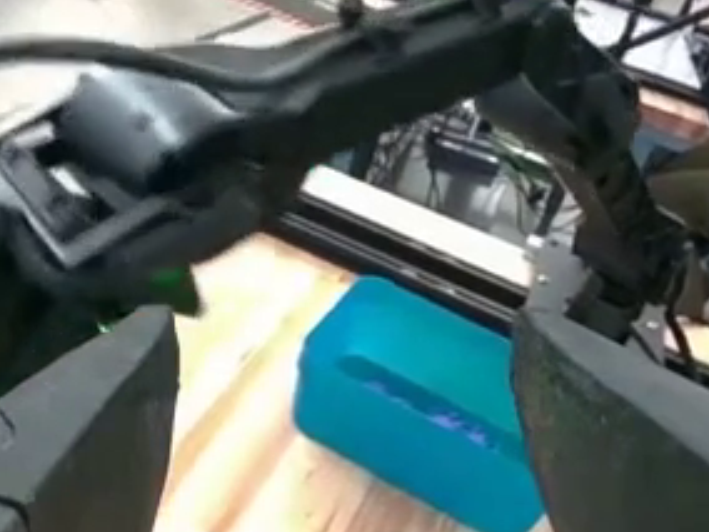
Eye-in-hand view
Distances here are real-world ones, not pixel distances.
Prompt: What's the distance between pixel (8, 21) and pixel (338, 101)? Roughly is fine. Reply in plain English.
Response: Taking depth into account, pixel (8, 21) and pixel (338, 101) are 3532 millimeters apart.

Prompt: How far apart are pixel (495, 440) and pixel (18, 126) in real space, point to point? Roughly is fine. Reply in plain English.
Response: Taking depth into account, pixel (495, 440) and pixel (18, 126) are 443 millimeters apart.

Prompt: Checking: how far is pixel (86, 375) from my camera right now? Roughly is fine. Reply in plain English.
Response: Pixel (86, 375) appears at a camera distance of 80 millimeters.

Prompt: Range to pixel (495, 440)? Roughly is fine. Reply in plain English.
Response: Pixel (495, 440) is at a depth of 615 millimeters.

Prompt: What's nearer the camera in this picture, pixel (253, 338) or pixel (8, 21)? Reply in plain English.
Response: Comparing how far pixel (253, 338) and pixel (8, 21) are from the camera, the nearer is pixel (253, 338).

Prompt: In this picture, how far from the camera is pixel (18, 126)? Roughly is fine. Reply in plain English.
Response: Measured from the camera, pixel (18, 126) is 272 millimeters away.

